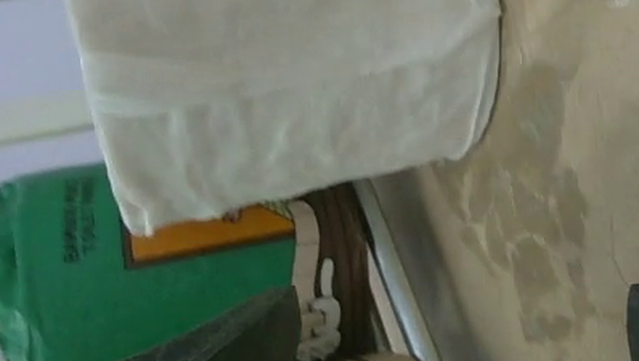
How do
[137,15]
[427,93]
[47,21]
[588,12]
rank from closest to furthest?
[588,12] < [137,15] < [427,93] < [47,21]

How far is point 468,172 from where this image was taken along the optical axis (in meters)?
0.227

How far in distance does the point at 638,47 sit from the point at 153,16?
103 mm

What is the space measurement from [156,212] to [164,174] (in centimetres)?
1.5

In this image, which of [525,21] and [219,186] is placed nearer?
[525,21]

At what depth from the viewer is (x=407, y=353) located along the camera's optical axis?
25.3 cm

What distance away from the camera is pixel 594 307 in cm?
16.5

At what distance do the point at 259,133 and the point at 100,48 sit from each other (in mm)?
40

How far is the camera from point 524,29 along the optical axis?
167 mm

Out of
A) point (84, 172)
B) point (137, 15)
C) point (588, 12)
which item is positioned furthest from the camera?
point (84, 172)

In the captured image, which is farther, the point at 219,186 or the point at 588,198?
the point at 219,186

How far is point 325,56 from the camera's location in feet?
0.557

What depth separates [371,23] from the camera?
6.66 inches

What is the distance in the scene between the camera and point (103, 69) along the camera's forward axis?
160 mm

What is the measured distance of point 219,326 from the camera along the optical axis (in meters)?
0.119

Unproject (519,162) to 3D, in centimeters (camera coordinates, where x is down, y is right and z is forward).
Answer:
(-0.5, 5.5, 18.7)

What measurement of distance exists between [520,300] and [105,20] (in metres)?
0.136

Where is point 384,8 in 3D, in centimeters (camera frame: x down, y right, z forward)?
(-4.2, 1.6, 16.9)

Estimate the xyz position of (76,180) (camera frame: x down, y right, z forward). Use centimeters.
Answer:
(-0.1, -8.5, 27.5)

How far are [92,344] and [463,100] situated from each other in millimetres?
142

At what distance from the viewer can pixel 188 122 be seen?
0.170 m

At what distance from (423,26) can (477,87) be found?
2.6 centimetres

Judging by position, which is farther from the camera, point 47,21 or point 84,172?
point 47,21
